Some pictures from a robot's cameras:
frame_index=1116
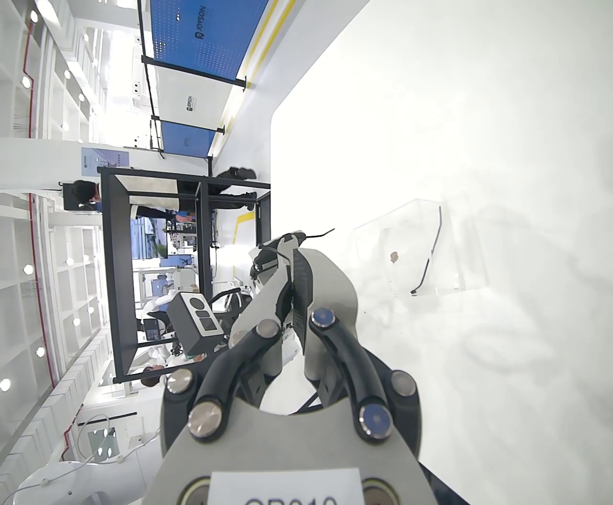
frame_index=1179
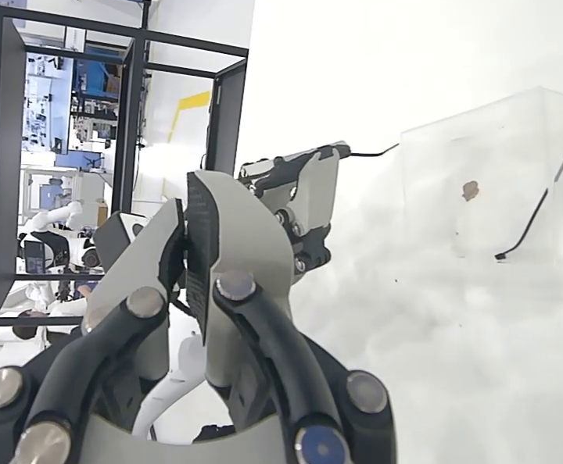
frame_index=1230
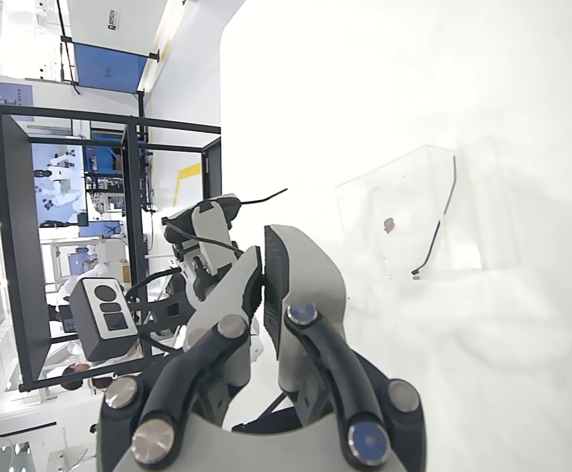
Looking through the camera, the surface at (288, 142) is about 0.4 m away.
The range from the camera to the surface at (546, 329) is 0.2 m.
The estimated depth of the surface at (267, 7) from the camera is 0.4 m.
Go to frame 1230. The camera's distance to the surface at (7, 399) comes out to 3.8 m.
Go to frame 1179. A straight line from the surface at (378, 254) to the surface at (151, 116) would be 3.4 m long.
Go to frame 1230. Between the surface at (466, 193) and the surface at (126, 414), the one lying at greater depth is the surface at (466, 193).
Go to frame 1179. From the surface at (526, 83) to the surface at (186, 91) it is 2.6 m.
